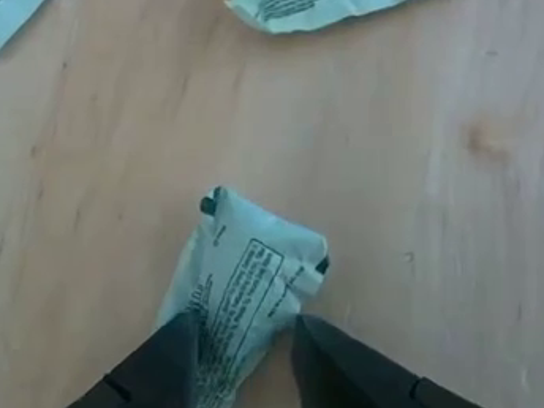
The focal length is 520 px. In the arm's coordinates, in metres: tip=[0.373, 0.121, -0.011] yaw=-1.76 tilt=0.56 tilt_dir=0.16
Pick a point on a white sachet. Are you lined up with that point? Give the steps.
White sachet: pixel (252, 264)
Going straight down, the gripper lands at: (258, 342)
Gap right in the picture ≈ 0.000 m
Gap up in the picture ≈ 0.016 m
Picture right, in the arm's axes = (cos(yaw), sin(yaw)) = (cos(-1.76), sin(-1.76)) = (-0.188, -0.982)
Picture up, in the arm's axes = (-sin(yaw), cos(yaw)) = (0.982, -0.188)
Move = gap right × picture right + gap up × picture up = 0.000 × (-0.188, -0.982) + 0.016 × (0.982, -0.188) = (0.016, -0.003) m
Target = tip + move = (0.373, 0.121) + (0.016, -0.003) = (0.389, 0.118) m
Length of the move = √(0.016² + (-0.003)²) = 0.016 m
Lined up (within 0.02 m)? 0.016 < 0.02, so yes
